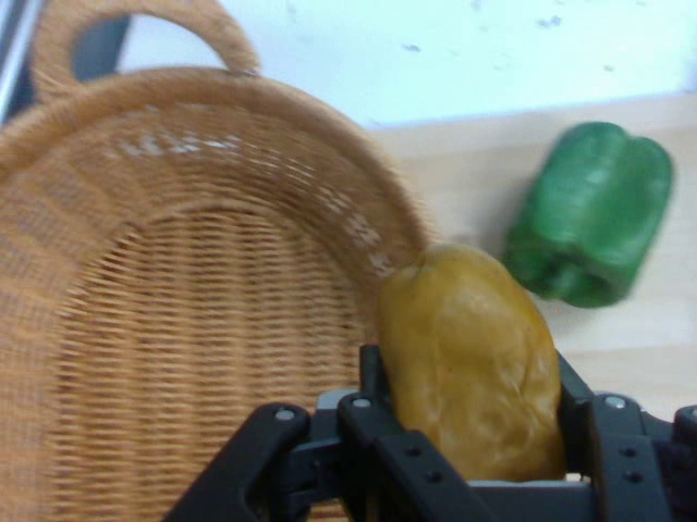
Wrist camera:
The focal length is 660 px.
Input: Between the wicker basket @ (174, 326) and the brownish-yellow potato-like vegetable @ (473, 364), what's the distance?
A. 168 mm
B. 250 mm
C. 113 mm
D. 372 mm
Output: B. 250 mm
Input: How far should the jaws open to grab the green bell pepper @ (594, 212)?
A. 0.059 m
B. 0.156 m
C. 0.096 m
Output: A. 0.059 m
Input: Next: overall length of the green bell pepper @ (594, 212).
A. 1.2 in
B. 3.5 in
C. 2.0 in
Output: B. 3.5 in
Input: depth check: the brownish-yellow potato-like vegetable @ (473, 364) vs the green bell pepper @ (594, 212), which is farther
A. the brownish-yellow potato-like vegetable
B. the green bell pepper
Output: B. the green bell pepper
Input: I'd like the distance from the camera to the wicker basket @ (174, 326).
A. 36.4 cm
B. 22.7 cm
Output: A. 36.4 cm
